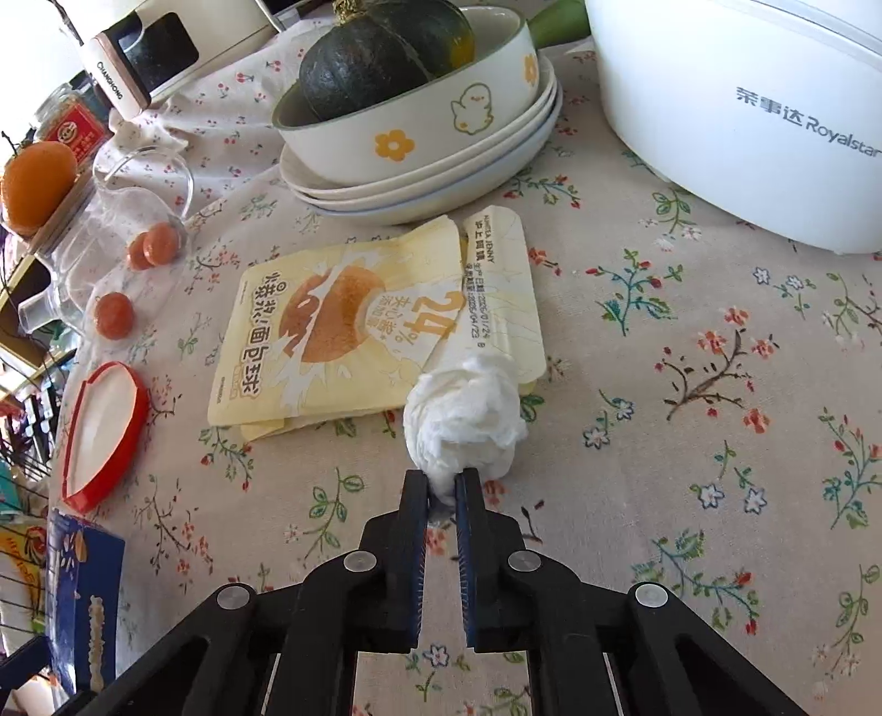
Straight-line distance, the yellow snack packet at [375, 330] to the dark green squash at [381, 55]? Report lengths in m. Roughly is fine. Format: JSON
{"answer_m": 0.14}
To pick up the crumpled white tissue, how wide is it across? Report lengths in m. Roughly is fine. Format: JSON
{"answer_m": 0.04}
Give the depth of the yellow snack packet relative to the camera. Report lengths in m. Roughly is fine. Format: JSON
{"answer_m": 0.16}
